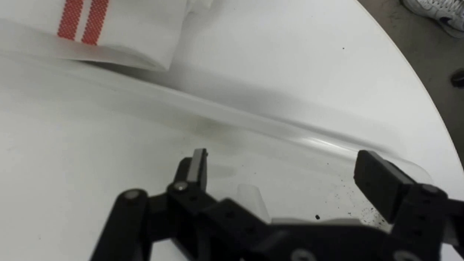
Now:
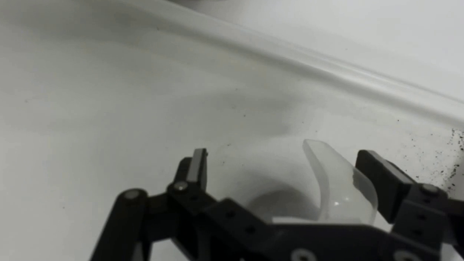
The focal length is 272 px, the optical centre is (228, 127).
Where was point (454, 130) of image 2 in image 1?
hidden
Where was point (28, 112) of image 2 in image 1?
[10, 159]
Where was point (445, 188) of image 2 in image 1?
[375, 223]
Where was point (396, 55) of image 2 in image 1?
[323, 107]
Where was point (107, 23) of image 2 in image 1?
[75, 86]
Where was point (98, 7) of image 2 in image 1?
[68, 74]
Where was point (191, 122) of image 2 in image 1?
[146, 166]
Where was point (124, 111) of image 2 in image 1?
[89, 158]
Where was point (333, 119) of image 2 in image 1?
[269, 163]
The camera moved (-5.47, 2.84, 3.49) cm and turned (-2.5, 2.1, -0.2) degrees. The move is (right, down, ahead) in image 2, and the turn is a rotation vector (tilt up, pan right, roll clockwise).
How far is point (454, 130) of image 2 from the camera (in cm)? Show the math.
Same point in image 1: hidden, so can't triangulate
Depth by eye ≈ 22.3 cm
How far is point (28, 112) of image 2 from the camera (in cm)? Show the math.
Same point in image 1: (10, 159)
Lens distortion: small
With the camera's turn undone = (10, 159) rotated by (2.5, -2.1, 0.2) degrees = (-6, 147)
Shift in y = 147 - 112 = 35 px
Pixels from centre = 147 - 127 = 20 px
Depth = (focal length × move down - pixels from centre × move ahead) / shift = (272 × 2.84 - 20 × 3.49) / 35 = (772.48 - 69.8) / 35 = 702.68 / 35 = 20.1 cm
